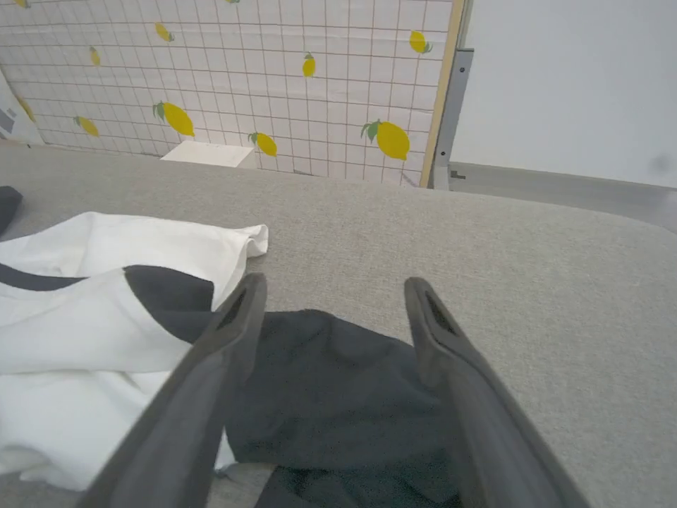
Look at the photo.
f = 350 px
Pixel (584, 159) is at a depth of 88.8 cm.
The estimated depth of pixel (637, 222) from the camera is 35.7 cm.
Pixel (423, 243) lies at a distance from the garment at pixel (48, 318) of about 26.7 cm.
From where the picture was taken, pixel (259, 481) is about 16.8 cm away.
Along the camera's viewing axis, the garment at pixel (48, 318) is 17.9 cm out.
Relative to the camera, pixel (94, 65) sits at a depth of 83.5 cm.
